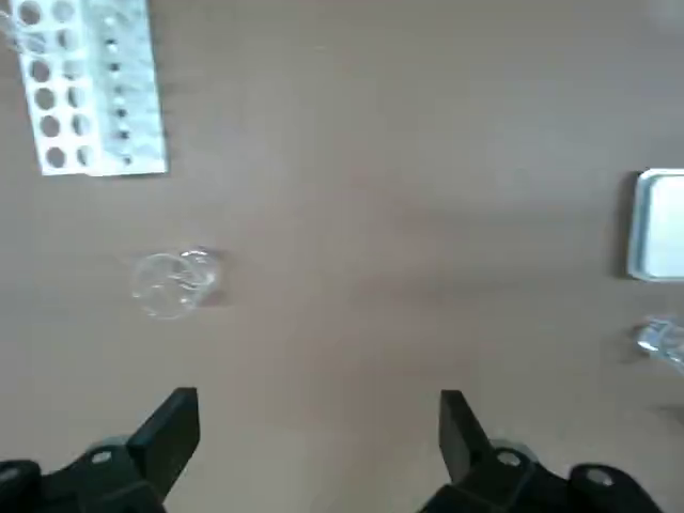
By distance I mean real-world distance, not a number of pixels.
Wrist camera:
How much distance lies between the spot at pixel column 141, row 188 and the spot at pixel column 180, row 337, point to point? 213 millimeters
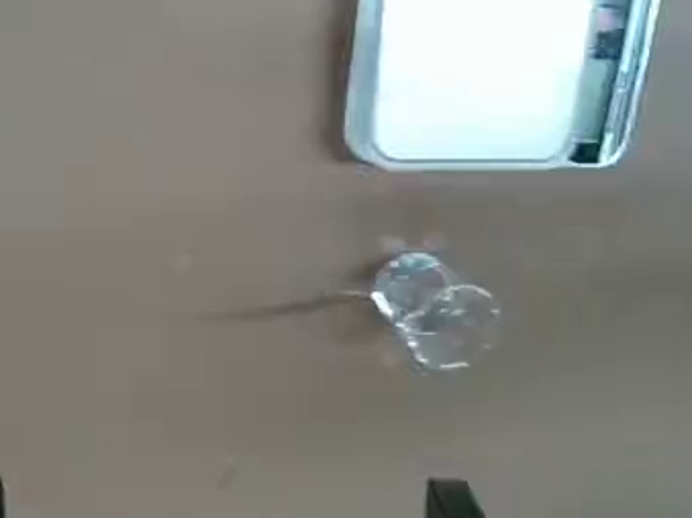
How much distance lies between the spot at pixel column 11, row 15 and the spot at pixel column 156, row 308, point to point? 198 millimeters
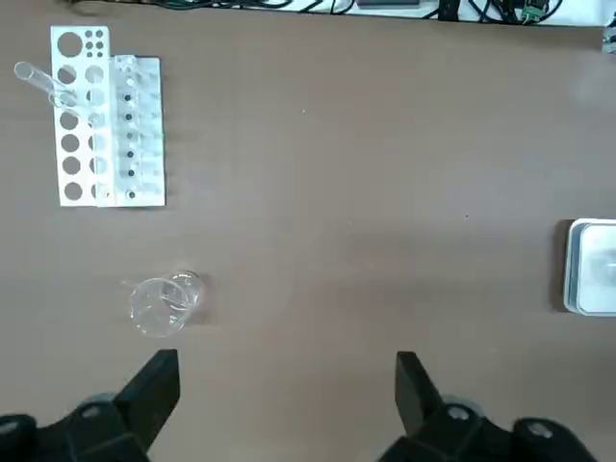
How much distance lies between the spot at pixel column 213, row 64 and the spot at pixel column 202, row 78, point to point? 26 millimeters
